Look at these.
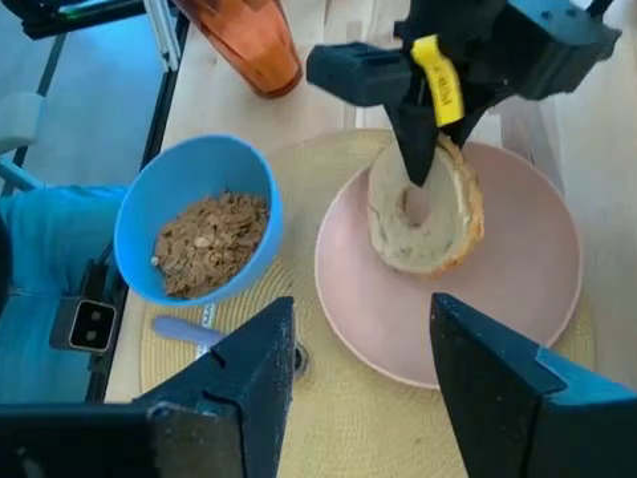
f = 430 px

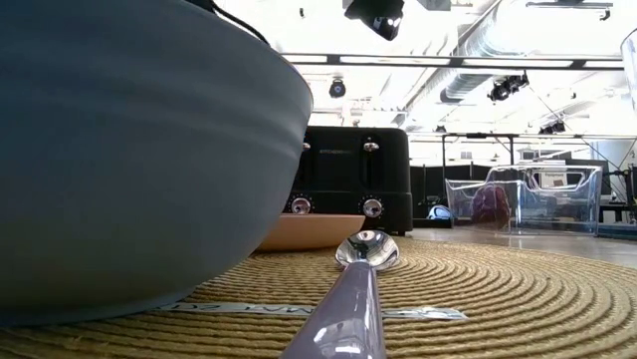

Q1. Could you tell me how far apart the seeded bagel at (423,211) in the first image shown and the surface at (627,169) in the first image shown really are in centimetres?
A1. 16.5 cm

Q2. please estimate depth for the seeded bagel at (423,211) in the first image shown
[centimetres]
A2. 32.6 cm

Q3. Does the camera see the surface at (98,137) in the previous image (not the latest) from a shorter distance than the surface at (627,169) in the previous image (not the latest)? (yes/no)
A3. no

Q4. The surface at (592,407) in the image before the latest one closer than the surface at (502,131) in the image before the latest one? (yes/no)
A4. yes

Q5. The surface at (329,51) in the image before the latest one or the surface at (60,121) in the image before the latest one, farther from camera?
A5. the surface at (60,121) in the image before the latest one

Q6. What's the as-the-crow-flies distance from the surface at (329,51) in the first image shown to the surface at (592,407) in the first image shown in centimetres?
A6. 21.7 cm

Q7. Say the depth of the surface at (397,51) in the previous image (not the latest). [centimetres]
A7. 23.2 cm

